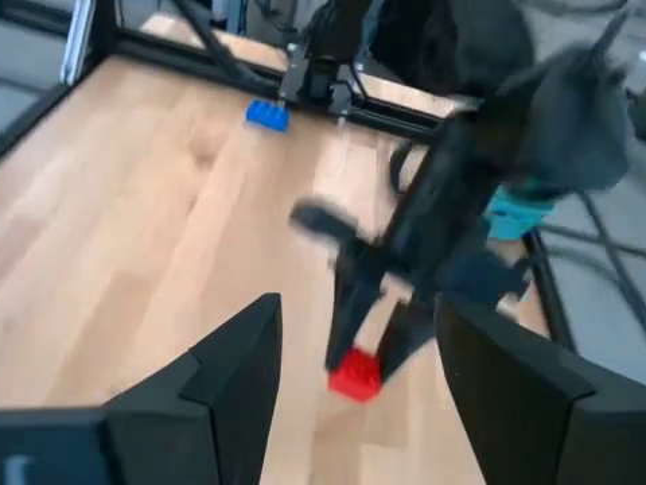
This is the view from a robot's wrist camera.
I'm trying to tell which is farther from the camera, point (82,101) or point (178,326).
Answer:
point (82,101)
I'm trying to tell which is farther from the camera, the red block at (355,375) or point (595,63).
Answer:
red block at (355,375)
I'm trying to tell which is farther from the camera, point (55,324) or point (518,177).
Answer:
point (55,324)
